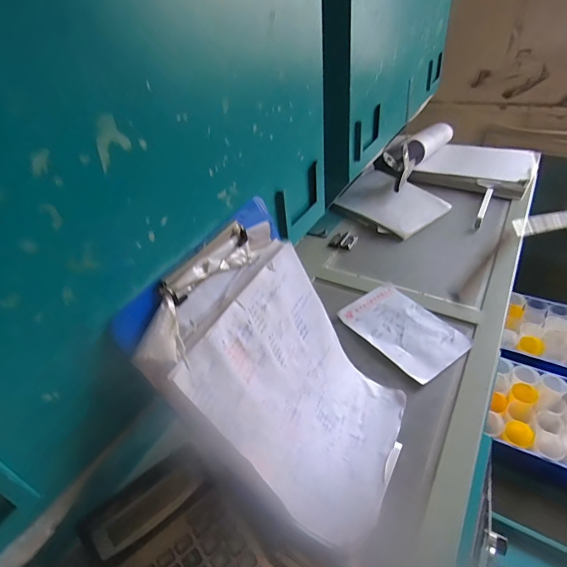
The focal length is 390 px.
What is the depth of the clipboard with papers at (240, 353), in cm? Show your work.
Edges: (173, 270), (373, 528)
True size across the line of sight ~ 35.1 cm
Size in pixels = sqrt((373 - 173)**2 + (528 - 270)**2) = 326 px
Distance from the camera = focal length * true size / size in pixels = 390 * 35.1 / 326 = 42.0 cm
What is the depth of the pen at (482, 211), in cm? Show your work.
Edges: (491, 187), (475, 231)
True size across the line of sight ~ 10.8 cm
Size in pixels = sqrt((491 - 475)**2 + (231 - 187)**2) = 47 px
Distance from the camera = focal length * true size / size in pixels = 390 * 10.8 / 47 = 89.6 cm
